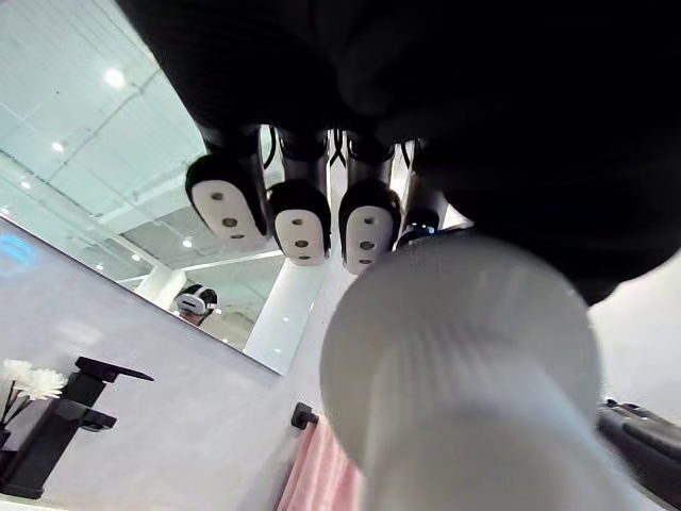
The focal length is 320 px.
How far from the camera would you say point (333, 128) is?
Point (333, 128) sits about 8.1 cm away.
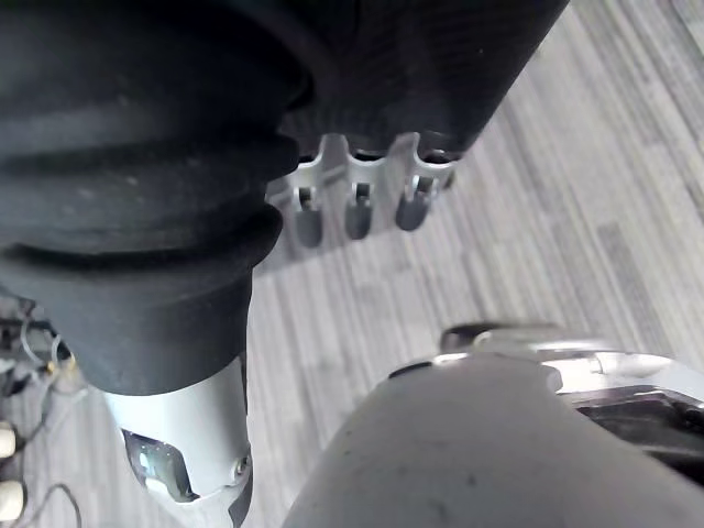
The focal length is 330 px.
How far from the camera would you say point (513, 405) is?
Point (513, 405) sits about 11.4 cm away.
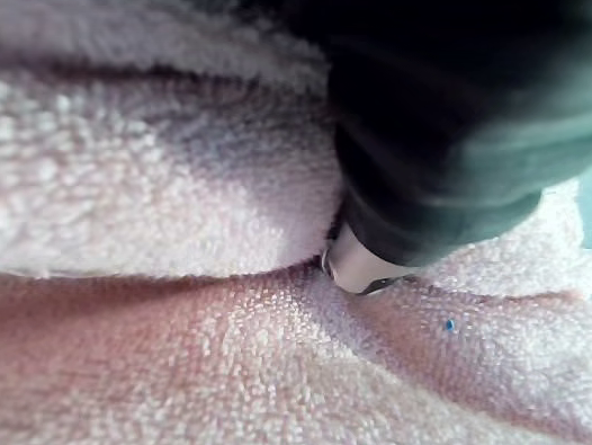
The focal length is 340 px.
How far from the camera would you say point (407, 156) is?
Point (407, 156) sits about 6.4 cm away.
